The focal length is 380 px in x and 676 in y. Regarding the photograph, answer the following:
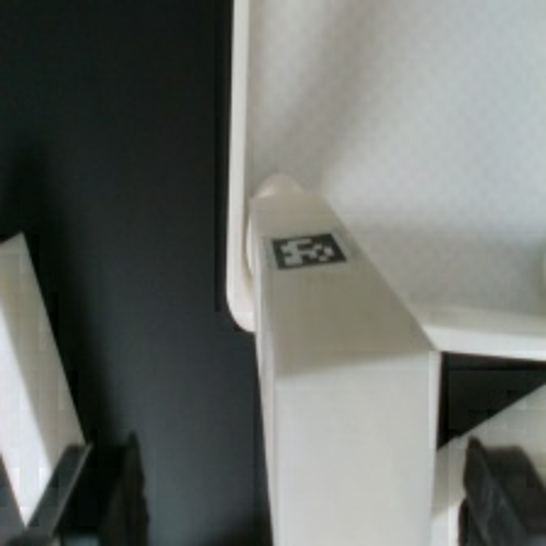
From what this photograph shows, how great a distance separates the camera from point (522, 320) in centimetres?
21.4

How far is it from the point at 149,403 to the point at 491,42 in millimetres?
216

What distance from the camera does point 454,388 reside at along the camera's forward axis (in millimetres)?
228

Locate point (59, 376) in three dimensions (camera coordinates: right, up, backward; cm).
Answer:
(-12.0, -3.4, -21.4)

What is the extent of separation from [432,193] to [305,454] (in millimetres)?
165

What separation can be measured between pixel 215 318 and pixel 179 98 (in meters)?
0.069

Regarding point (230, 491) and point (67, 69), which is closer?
point (67, 69)

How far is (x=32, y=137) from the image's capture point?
0.653 feet

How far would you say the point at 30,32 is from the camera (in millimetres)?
192

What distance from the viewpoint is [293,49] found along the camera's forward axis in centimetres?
19.8

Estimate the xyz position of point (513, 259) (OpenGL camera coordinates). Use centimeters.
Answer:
(13.3, 0.3, -21.7)

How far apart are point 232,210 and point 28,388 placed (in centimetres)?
11.2

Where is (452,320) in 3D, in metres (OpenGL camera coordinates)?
(0.092, -0.015, -0.202)

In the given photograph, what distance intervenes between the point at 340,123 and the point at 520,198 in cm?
10.4

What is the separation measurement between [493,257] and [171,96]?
18.2 cm

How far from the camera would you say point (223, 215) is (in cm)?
20.9

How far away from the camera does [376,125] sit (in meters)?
0.205

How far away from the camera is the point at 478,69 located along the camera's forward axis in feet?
0.667

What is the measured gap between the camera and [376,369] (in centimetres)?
7.1

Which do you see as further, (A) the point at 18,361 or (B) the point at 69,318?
(B) the point at 69,318

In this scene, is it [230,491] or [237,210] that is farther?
[230,491]
